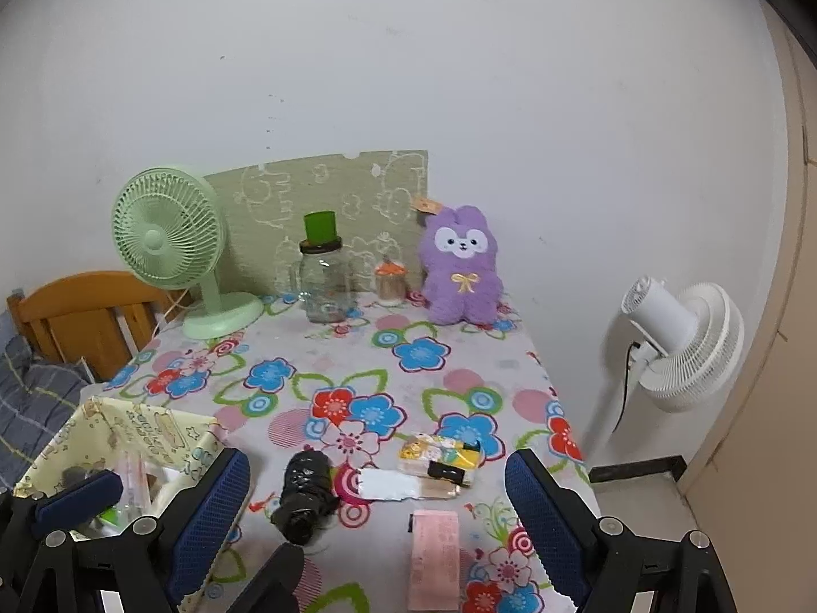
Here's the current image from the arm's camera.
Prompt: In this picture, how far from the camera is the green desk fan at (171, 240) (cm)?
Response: 45.5 cm

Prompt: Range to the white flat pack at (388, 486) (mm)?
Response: 305 mm

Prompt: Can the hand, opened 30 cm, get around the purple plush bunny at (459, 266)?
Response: yes

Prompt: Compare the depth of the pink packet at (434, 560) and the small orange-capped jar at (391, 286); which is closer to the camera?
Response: the pink packet

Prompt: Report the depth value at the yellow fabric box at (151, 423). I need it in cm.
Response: 29.1 cm

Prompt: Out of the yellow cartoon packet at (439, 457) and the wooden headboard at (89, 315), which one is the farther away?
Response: the wooden headboard

